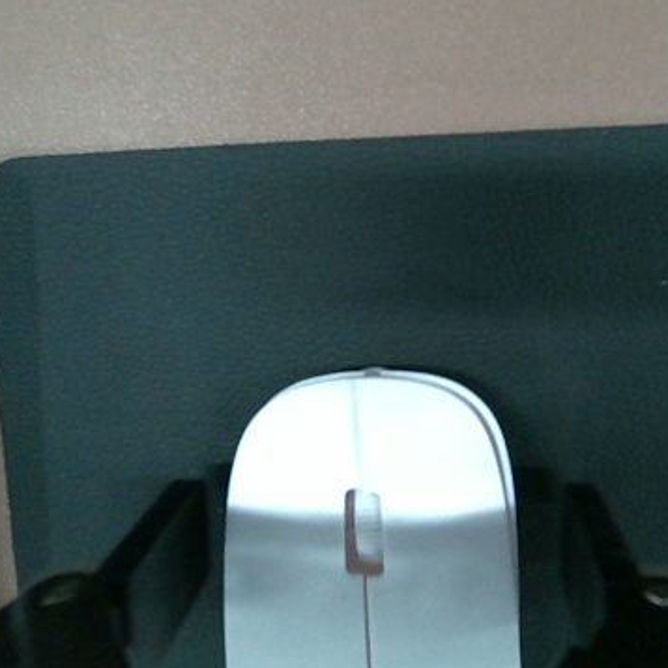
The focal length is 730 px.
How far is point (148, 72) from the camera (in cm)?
14.8
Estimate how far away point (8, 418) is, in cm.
15.4
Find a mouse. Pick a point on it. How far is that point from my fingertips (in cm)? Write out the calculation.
Where the fingertips would meet: at (383, 534), depth ~ 16.4 cm
Mouse: at (371, 534), depth ~ 13.6 cm
Ahead = object depth - fingertip depth = 13.6 - 16.4 = -2.8 cm
Right of the fingertips ~ 0.0 cm
Down from the fingertips ~ -1.1 cm
Distance = sqrt(ahead**2 + right**2 + down**2) = sqrt((-2.8)**2 + 0.0**2 + (-1.1)**2) = 3.0 cm
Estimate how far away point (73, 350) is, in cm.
15.2
